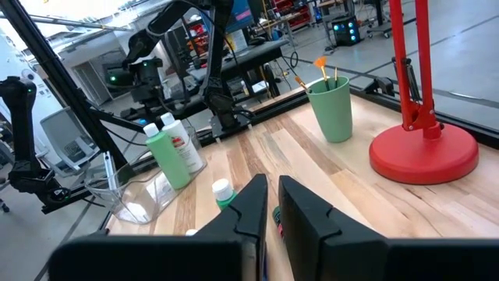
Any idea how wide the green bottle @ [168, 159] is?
1.9 inches
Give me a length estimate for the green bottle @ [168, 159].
6.7 inches
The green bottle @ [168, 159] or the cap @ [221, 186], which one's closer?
the cap
